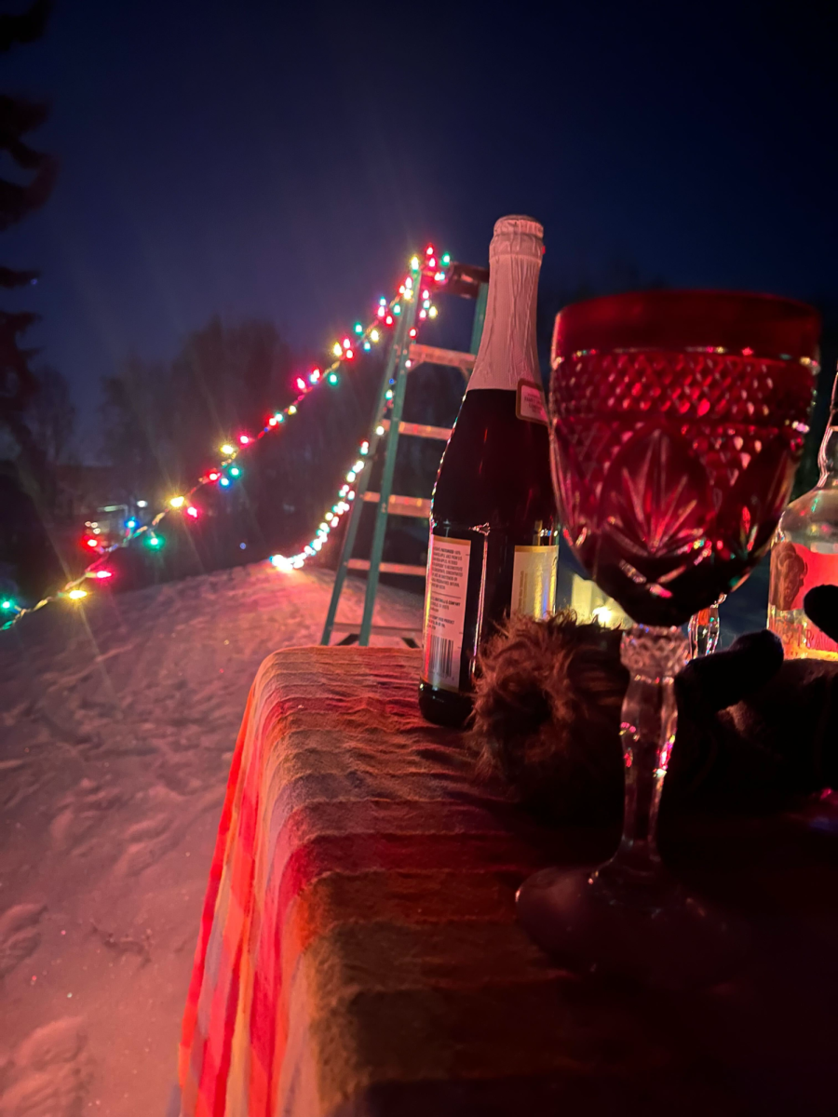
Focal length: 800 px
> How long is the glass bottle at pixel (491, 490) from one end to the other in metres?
0.305
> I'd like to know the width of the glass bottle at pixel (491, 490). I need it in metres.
0.070
